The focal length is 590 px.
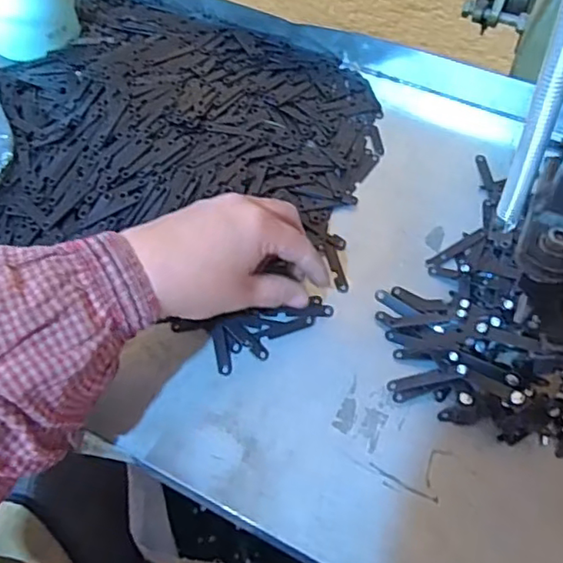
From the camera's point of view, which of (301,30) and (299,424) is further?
(301,30)

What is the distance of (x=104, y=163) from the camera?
471 millimetres

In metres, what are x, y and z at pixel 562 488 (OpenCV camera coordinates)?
(0.166, 0.120, 0.365)

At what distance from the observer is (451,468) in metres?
0.37

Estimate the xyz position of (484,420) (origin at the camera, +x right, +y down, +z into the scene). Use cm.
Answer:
(12.7, 8.6, 38.3)

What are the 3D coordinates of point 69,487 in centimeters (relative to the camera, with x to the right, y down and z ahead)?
(-18.5, 17.7, 53.5)

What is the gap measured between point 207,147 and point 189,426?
0.726 ft

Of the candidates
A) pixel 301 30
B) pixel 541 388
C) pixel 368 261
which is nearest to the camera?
pixel 541 388

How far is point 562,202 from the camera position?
0.25 m

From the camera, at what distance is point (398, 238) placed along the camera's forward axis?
45.9 centimetres

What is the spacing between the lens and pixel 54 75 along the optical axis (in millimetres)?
539

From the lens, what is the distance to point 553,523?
35.6cm

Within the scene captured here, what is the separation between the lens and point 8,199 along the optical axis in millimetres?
467

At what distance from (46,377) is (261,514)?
0.15m

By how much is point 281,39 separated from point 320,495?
0.41 m

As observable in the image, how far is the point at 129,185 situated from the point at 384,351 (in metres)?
0.23

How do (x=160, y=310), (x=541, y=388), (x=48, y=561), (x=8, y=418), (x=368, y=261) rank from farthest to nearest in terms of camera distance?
(x=48, y=561), (x=368, y=261), (x=541, y=388), (x=160, y=310), (x=8, y=418)

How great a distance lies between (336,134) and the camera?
50.7cm

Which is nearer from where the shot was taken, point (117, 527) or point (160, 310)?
point (160, 310)

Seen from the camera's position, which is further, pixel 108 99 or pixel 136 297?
pixel 108 99

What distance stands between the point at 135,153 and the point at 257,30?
0.19 meters

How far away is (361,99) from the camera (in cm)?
53.1

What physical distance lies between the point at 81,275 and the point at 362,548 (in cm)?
21.9
